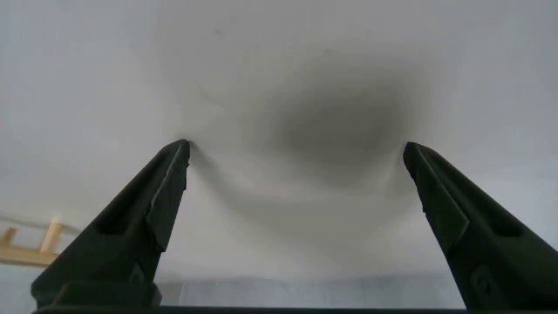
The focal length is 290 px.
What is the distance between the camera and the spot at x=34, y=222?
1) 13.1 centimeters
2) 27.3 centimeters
2
